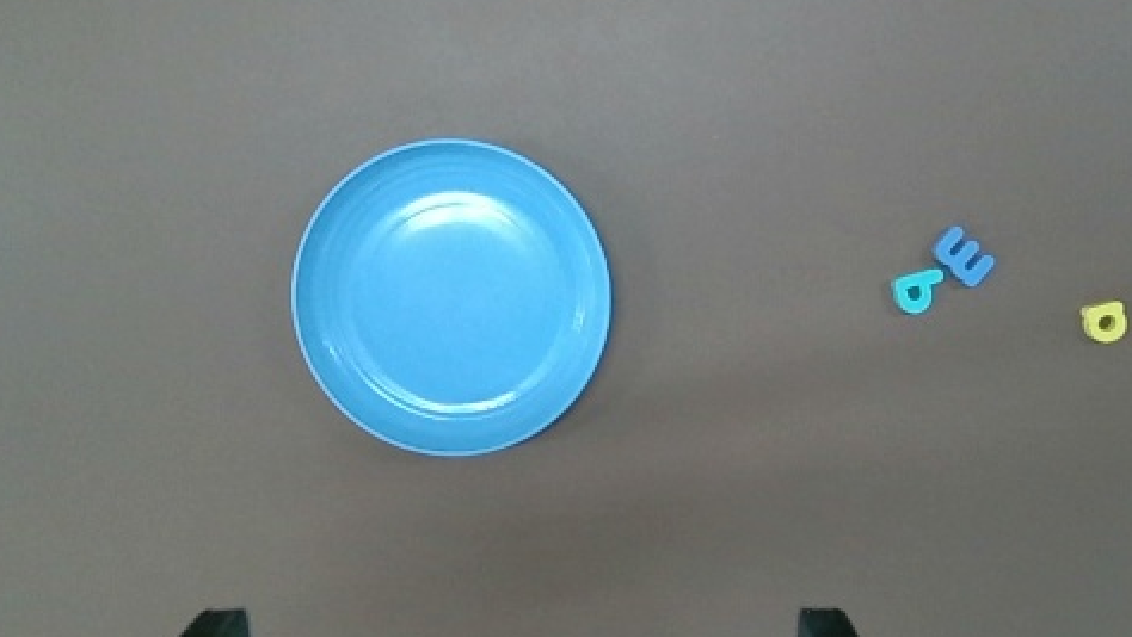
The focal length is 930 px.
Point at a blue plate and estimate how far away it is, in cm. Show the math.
Position in the image: (452, 275)
Endpoints: (339, 186), (562, 408)
Size in pixels = √((562 − 339)² + (408 − 186)²) = 315 px
Physical size ≈ 19.6 cm
Depth = focal length × physical size ÷ size in pixels = 930 × 19.6 ÷ 315 = 57.9 cm
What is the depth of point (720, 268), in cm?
59.2
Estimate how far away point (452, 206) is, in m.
0.586
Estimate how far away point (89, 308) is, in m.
0.601
